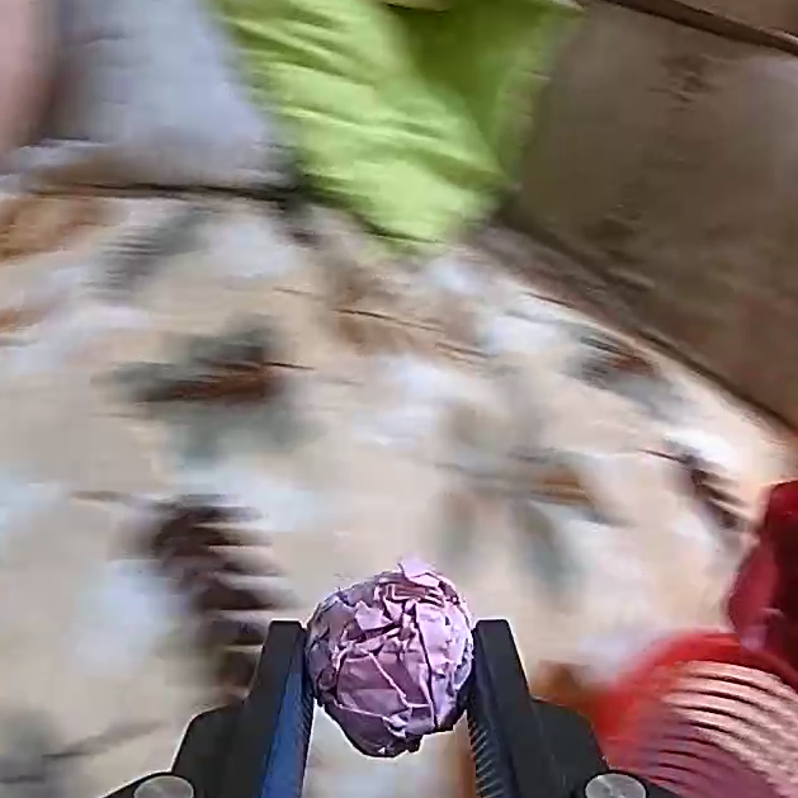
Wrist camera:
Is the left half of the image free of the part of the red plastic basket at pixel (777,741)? yes
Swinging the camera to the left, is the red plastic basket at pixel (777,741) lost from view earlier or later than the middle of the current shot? earlier
